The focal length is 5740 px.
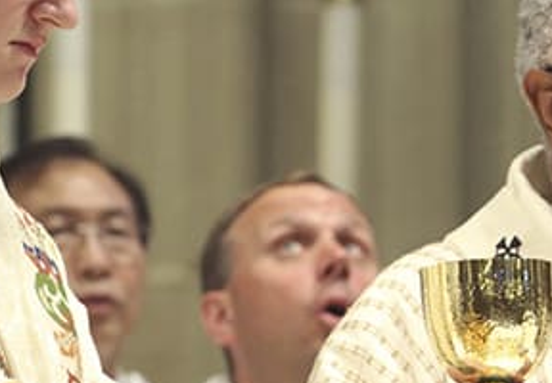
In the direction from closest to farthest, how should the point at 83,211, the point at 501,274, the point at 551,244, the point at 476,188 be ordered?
1. the point at 501,274
2. the point at 551,244
3. the point at 83,211
4. the point at 476,188

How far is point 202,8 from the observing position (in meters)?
15.5

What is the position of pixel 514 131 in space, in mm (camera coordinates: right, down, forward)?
(623, -158, 14973)

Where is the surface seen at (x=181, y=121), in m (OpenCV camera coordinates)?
(-0.25, -0.19, 15.31)

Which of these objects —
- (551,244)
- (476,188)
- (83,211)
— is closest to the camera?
(551,244)

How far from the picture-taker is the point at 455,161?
49.4ft

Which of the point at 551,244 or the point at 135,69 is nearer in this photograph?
the point at 551,244

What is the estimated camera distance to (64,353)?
26.8 feet

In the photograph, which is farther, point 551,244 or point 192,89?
point 192,89

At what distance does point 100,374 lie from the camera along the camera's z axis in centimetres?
841

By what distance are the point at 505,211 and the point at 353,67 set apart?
2.98 meters

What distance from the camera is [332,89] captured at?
482 inches

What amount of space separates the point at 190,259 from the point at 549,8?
5.50m

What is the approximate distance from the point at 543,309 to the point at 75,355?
1249 millimetres

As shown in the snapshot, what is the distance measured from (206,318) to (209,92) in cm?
267

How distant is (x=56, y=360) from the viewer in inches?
317

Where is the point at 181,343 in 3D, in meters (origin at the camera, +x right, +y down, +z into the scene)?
(-0.25, 0.40, 14.95)

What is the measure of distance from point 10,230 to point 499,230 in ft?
4.51

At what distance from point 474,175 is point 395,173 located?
0.21 meters

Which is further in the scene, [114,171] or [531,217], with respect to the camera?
[114,171]

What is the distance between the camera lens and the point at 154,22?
15.5 m

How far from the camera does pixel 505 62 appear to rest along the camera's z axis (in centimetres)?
1518

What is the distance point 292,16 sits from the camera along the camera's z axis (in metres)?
15.7
